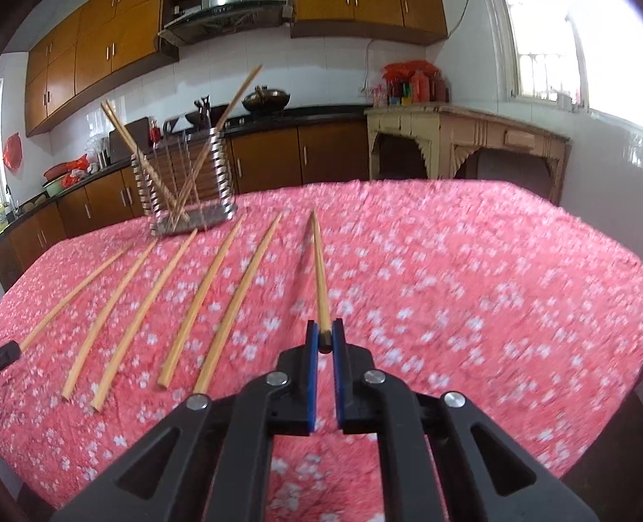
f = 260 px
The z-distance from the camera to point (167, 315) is 18.5 centimetres.
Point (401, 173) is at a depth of 128.8 centimetres.
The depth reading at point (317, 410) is 11.8 centimetres.
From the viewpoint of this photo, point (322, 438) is 10.4 centimetres away.
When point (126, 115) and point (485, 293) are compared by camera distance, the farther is point (126, 115).
